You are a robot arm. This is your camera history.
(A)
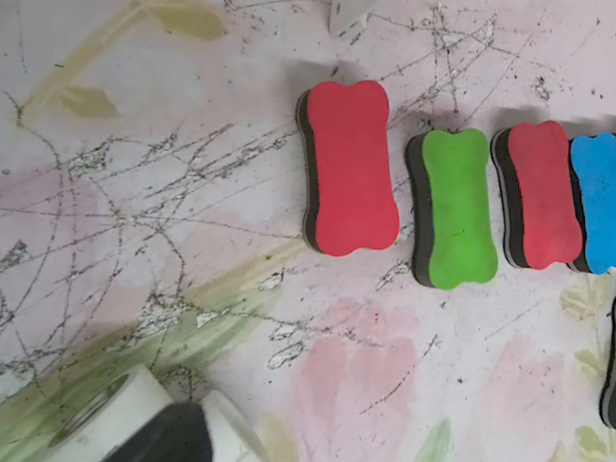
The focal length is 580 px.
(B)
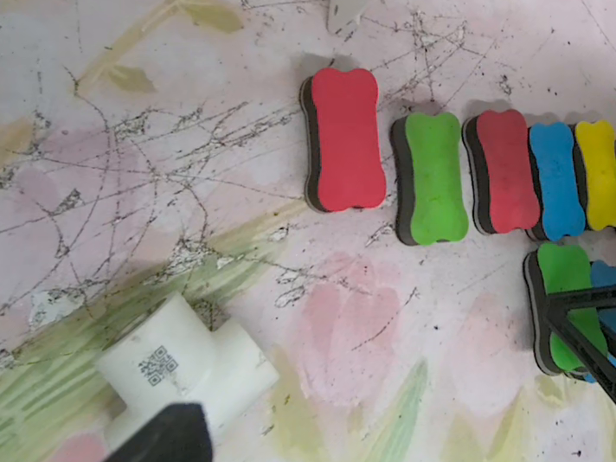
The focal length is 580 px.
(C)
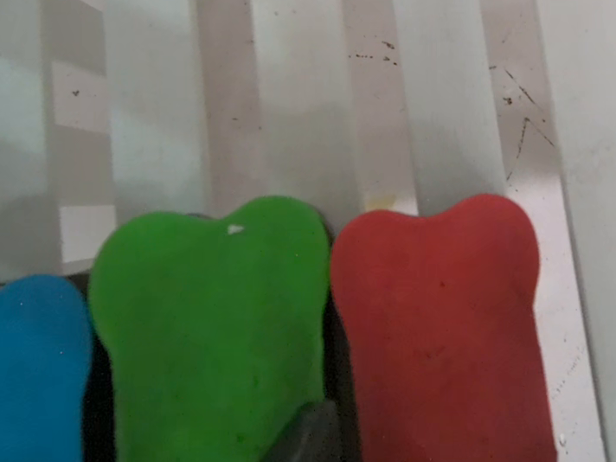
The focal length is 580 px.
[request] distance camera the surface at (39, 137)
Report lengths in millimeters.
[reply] 142 mm
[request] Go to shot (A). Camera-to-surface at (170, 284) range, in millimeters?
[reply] 268 mm
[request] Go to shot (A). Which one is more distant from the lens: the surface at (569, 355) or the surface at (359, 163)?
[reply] the surface at (569, 355)
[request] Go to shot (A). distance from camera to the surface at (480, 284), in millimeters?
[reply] 301 mm
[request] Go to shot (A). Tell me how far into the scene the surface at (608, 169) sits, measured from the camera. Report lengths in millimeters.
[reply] 297 mm
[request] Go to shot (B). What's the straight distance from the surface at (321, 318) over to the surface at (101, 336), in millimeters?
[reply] 97 mm
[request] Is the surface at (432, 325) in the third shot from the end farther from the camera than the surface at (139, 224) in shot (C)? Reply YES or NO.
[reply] YES
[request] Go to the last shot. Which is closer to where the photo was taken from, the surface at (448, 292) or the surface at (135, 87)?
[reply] the surface at (448, 292)
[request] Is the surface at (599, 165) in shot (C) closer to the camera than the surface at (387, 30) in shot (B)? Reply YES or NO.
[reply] YES
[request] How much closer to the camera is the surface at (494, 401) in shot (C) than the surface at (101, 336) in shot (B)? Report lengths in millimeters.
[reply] 202 mm
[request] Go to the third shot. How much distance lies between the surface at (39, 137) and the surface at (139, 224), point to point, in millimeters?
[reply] 41 mm
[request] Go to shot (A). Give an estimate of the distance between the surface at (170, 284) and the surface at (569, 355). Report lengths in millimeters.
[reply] 205 mm
